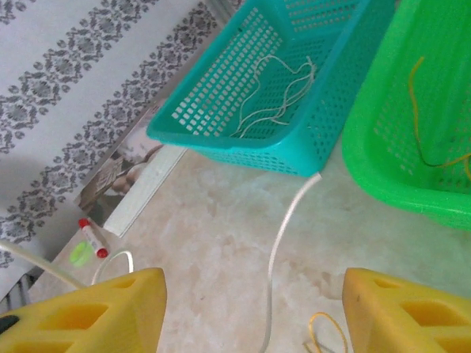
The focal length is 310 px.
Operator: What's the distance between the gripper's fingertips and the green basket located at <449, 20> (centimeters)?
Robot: approx. 35.4 cm
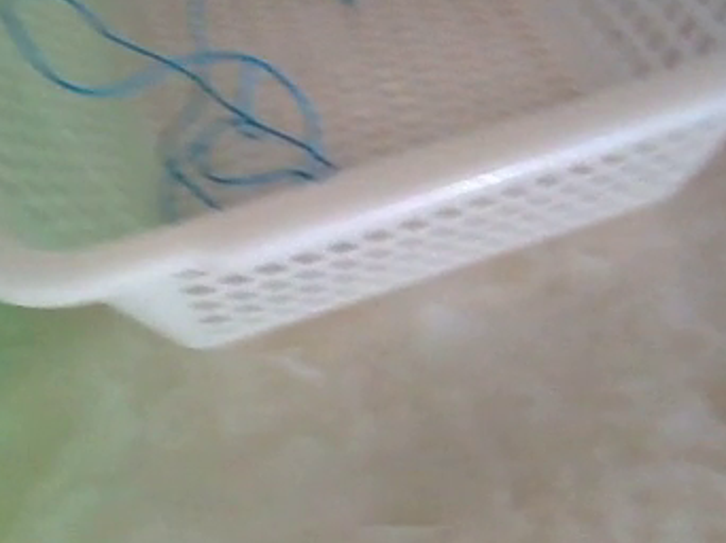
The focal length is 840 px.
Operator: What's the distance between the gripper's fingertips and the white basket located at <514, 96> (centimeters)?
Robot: approx. 27.1 cm
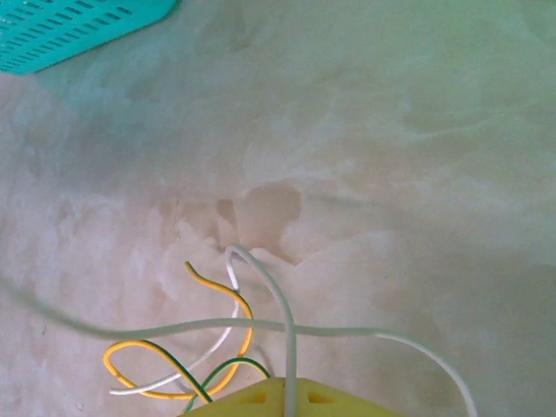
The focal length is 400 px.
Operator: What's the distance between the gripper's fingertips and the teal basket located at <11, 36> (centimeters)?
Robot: approx. 25.2 cm
